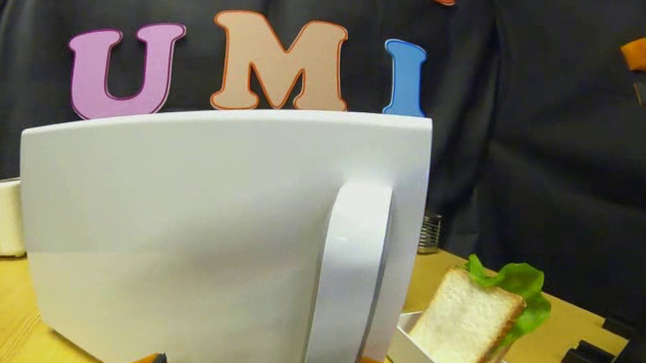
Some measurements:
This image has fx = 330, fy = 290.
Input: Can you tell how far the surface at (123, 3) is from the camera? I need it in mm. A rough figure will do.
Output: 625
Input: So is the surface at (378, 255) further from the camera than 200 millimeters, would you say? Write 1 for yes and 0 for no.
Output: 0
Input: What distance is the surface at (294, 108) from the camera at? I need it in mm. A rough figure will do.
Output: 778
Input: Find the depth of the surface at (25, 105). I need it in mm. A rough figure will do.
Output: 553
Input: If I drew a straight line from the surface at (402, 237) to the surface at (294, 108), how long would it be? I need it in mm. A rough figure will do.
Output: 695
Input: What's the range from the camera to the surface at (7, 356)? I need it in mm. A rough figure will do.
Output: 154
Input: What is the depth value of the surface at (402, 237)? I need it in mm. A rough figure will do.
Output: 128
